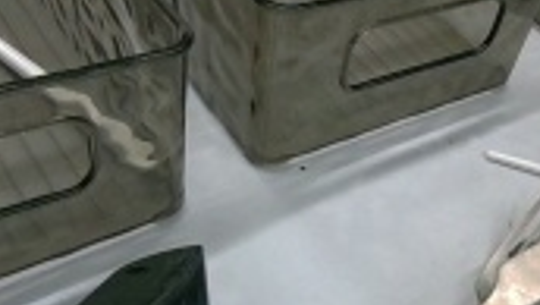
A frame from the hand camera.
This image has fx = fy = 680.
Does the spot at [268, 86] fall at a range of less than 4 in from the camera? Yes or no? no
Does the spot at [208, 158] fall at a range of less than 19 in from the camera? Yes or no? yes
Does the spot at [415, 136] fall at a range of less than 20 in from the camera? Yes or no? yes
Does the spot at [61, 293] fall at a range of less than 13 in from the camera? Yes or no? yes
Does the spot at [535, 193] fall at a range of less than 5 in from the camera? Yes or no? no
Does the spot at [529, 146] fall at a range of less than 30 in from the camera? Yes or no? yes
